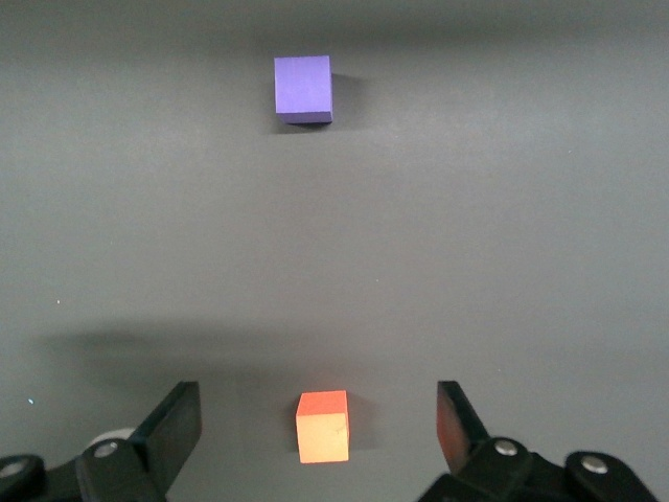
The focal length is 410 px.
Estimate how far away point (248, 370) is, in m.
0.552
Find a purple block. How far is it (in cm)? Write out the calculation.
Location: (303, 78)
Opposite edges: (275, 90), (330, 89)
Span in pixels = √((330 − 275)² + (90 − 89)²) = 55 px
True span ≈ 6.2 cm
Depth = focal length × true span / span in pixels = 410 × 6.2 / 55 = 46.2 cm
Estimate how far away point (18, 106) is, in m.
0.516
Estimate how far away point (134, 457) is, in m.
0.103
